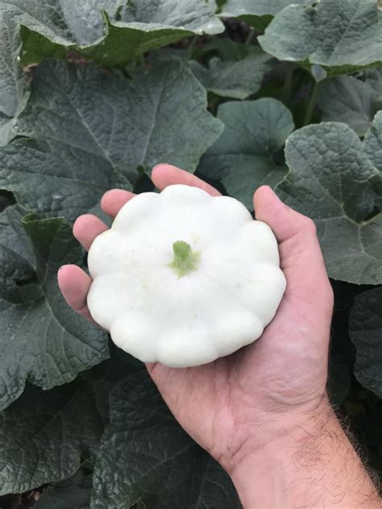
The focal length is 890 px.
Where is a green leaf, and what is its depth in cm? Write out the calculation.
Position in the image: (248, 146)
Edge pixels: (229, 193), (269, 99)
Size in the image = √((269 - 229)² + (193 - 99)²) = 102 px
Actual size ≈ 7.8 cm
Depth = focal length × actual size / size in the image = 890 × 7.8 / 102 = 68.1 cm
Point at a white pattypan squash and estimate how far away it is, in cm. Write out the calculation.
Position in the image: (184, 276)
Edge pixels: (91, 284), (280, 270)
Size in the image = √((280 - 91)² + (284 - 270)²) = 190 px
Actual size ≈ 11.3 cm
Depth = focal length × actual size / size in the image = 890 × 11.3 / 190 = 52.9 cm
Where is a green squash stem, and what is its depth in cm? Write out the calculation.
Position in the image: (184, 258)
Edge pixels: (181, 240), (185, 275)
Size in the image = √((185 - 181)² + (275 - 240)²) = 35 px
Actual size ≈ 2.0 cm
Depth = focal length × actual size / size in the image = 890 × 2.0 / 35 = 50.9 cm
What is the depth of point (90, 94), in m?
0.668
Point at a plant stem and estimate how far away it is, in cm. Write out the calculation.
Position in the image: (312, 104)
Edge pixels: (305, 125), (317, 81)
Size in the image = √((317 - 305)² + (125 - 81)²) = 46 px
Actual size ≈ 3.6 cm
Depth = focal length × actual size / size in the image = 890 × 3.6 / 46 = 69.7 cm
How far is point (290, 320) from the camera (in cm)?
52.5
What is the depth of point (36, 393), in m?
0.648
